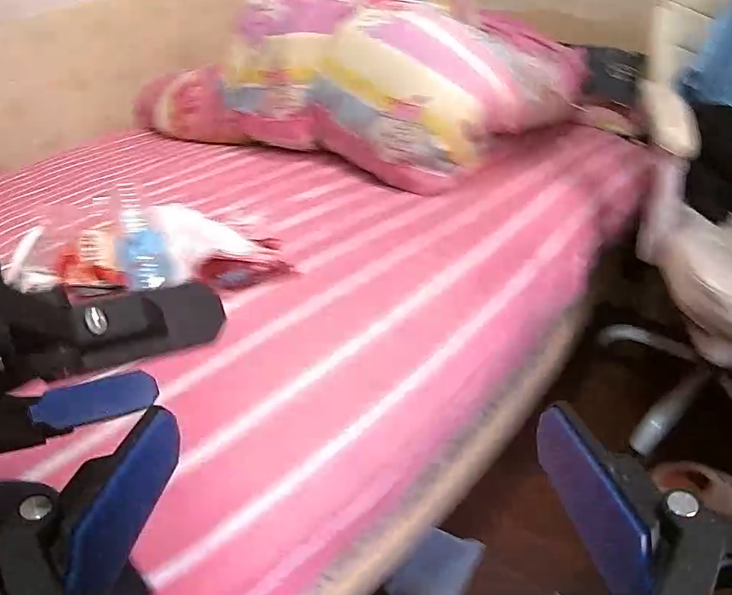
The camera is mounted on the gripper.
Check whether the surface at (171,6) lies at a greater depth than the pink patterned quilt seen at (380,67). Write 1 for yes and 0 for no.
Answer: 1
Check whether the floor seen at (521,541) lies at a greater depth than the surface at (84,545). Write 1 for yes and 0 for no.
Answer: 1
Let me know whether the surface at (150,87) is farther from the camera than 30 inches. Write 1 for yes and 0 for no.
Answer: 1
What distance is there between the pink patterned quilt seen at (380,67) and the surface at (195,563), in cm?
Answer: 74.5 centimetres
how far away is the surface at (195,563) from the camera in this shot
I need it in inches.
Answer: 11.8 inches
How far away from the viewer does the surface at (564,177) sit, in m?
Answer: 0.812 metres
